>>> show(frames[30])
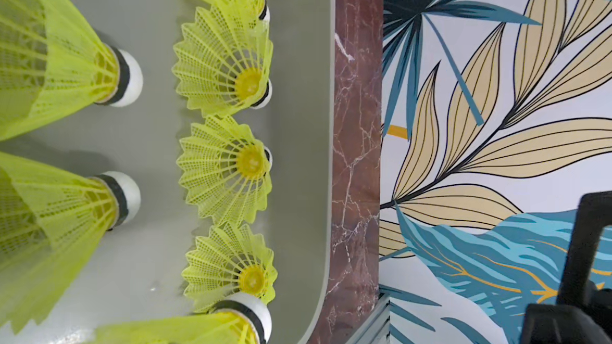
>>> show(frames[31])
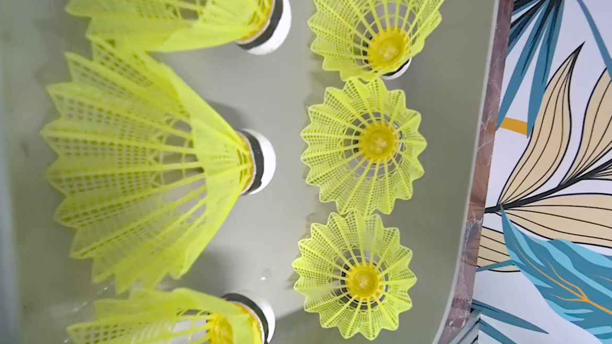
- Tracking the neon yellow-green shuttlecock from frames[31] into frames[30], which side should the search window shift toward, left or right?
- Left
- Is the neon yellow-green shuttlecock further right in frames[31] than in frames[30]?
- Yes
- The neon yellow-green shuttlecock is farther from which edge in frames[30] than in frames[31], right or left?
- Right
